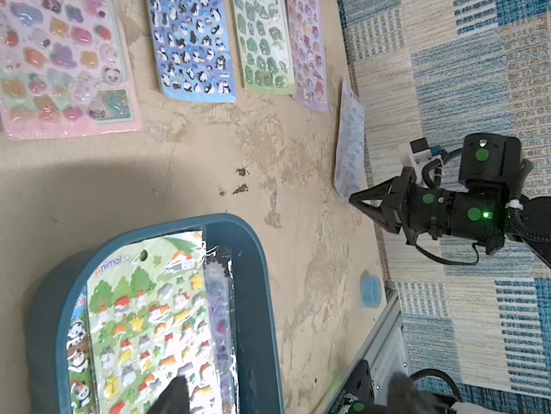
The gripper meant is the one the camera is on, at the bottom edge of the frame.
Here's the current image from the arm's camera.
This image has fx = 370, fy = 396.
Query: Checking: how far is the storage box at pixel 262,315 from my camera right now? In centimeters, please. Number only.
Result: 30.1
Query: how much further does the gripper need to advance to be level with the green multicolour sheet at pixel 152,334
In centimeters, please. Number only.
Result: 12.6
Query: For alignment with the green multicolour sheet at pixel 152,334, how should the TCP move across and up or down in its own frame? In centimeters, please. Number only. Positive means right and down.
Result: [-9.9, 12.2]
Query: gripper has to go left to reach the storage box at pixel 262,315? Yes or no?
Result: yes
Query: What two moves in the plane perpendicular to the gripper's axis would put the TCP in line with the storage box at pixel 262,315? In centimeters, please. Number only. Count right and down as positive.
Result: [-2.5, 14.0]
